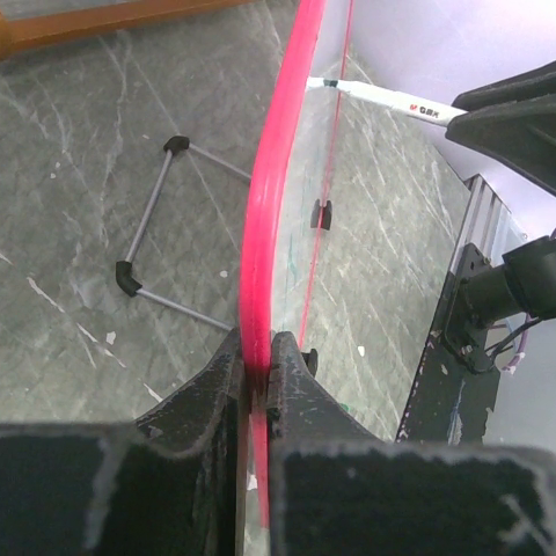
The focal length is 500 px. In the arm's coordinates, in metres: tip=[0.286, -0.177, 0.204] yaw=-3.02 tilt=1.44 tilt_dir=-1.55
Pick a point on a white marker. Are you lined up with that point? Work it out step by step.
White marker: pixel (434, 112)
Where the gripper would land if lowered vertically: (63, 445)
Error right in the image ≈ 0.084 m
Error up in the image ≈ 0.136 m
Image right, in the arm's axes = (cos(yaw), sin(yaw)) = (cos(-3.02), sin(-3.02)) = (-0.993, -0.121)
Image up, in the arm's axes = (-sin(yaw), cos(yaw)) = (0.121, -0.993)
Move = error right × image right + error up × image up = 0.084 × (-0.993, -0.121) + 0.136 × (0.121, -0.993) = (-0.067, -0.145) m
Target = tip + move = (0.286, -0.177) + (-0.067, -0.145) = (0.219, -0.322) m
Length of the move = √((-0.067)² + (-0.145)²) = 0.160 m
Lined up (within 0.02 m)? 0.160 ≥ 0.02, so no
